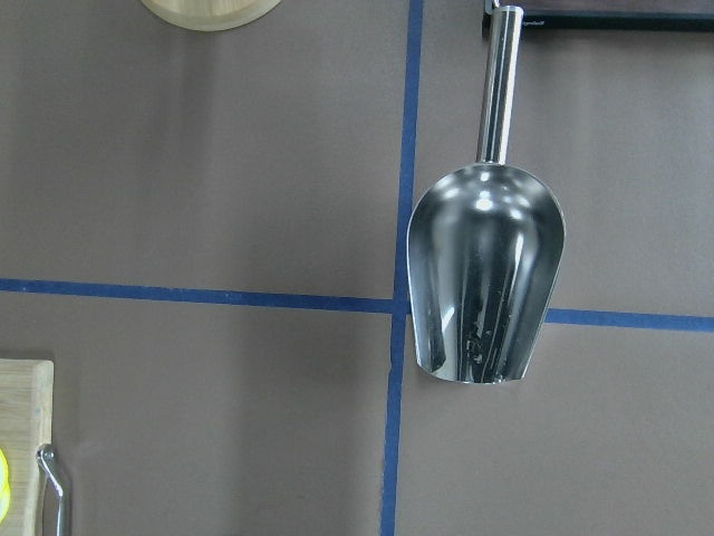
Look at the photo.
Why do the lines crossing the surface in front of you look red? They aren't red; the lines crossing the surface are blue.
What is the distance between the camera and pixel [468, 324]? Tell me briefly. Estimated at 13.2 inches.
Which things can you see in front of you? I can see a shiny metal scoop, part of a round pale wooden object, part of a wooden board with something yellow on it, a thin metal handle, a dark bar and a grey surface with blue lines.
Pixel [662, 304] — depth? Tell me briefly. Maybe 13.8 inches.
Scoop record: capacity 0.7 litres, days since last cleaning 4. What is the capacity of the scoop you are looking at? The scoop's capacity is 0.7 litres.
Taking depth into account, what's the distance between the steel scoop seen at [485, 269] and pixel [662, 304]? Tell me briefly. Estimated: 5.1 inches.
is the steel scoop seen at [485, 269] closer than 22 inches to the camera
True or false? True
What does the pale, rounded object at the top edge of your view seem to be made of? Light-coloured wood
